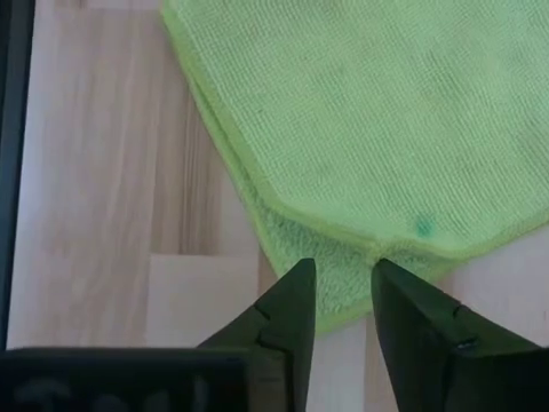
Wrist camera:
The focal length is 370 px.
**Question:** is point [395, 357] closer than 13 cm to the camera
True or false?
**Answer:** True

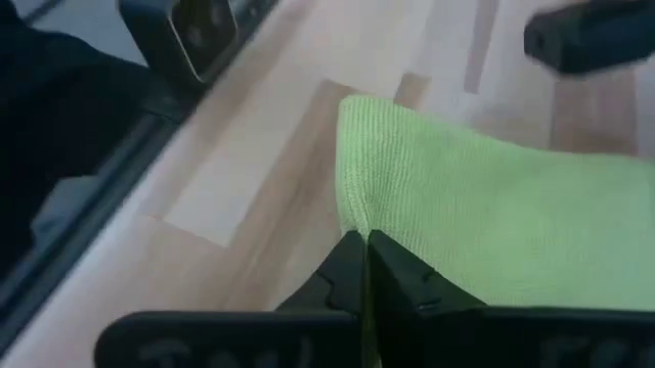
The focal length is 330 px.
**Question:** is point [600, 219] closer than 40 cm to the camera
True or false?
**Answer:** True

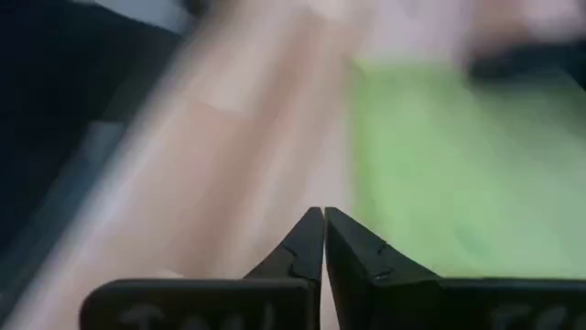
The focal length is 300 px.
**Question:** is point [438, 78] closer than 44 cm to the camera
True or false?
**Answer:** True

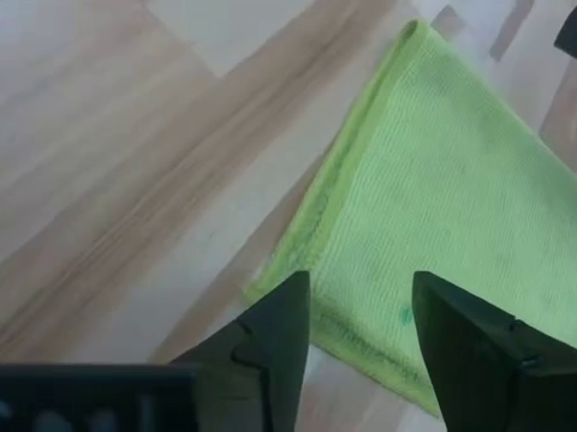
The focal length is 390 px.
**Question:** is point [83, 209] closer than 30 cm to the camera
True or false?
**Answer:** True

